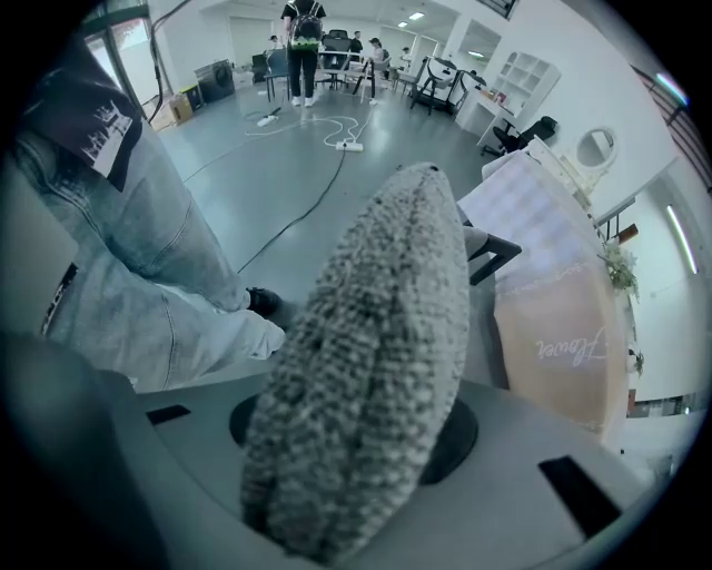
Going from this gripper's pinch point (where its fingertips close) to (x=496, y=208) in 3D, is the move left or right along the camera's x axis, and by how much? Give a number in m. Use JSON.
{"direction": "right", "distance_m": 0.455}

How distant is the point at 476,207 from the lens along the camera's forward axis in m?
0.504

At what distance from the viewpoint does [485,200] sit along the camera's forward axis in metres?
0.465

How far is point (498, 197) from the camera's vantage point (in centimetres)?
41.0

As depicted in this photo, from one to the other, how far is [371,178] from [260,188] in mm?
813

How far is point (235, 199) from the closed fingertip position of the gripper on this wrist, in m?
1.339

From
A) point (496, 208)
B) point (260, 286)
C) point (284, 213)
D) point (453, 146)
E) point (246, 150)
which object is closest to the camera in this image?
point (496, 208)

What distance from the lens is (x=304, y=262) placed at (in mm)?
888

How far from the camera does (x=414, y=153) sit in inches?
55.53

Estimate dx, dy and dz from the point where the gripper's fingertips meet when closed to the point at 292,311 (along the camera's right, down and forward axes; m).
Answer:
(-0.316, 0.091, 0.692)

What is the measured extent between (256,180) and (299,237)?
2.116ft

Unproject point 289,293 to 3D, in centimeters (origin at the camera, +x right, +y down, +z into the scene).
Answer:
(-34.4, 5.7, 82.3)

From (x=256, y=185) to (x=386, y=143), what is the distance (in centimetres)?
129.8

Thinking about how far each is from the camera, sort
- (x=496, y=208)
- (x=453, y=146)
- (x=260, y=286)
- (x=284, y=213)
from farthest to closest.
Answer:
1. (x=453, y=146)
2. (x=284, y=213)
3. (x=260, y=286)
4. (x=496, y=208)

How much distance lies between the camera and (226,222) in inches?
34.91

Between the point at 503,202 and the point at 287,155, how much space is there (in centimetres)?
151.6

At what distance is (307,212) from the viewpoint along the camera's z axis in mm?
989

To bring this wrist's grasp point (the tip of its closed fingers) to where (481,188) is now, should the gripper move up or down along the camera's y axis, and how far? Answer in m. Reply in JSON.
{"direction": "up", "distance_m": 0.390}

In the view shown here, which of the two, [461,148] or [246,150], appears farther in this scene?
[461,148]

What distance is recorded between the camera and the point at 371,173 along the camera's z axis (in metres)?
1.190

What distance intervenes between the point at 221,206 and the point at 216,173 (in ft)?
1.539

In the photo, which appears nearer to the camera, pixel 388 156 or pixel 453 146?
pixel 388 156

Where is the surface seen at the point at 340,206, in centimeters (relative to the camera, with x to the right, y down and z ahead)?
(-10.5, -49.3, 103.8)

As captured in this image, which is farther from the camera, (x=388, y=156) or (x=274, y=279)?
(x=388, y=156)

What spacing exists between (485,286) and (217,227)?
1.829 m

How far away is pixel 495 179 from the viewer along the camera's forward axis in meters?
0.412

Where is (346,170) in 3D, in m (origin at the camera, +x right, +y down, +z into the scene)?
(-0.081, -0.860, 1.160)
